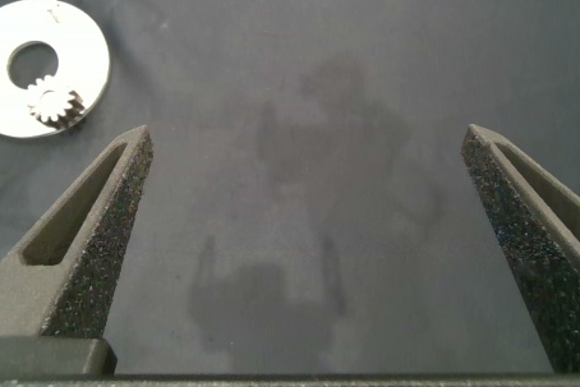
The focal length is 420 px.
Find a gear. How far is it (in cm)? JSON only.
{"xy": [54, 100], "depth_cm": 36.1}
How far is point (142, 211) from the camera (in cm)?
36.6
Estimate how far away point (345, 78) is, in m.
0.398
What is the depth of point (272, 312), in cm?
35.0
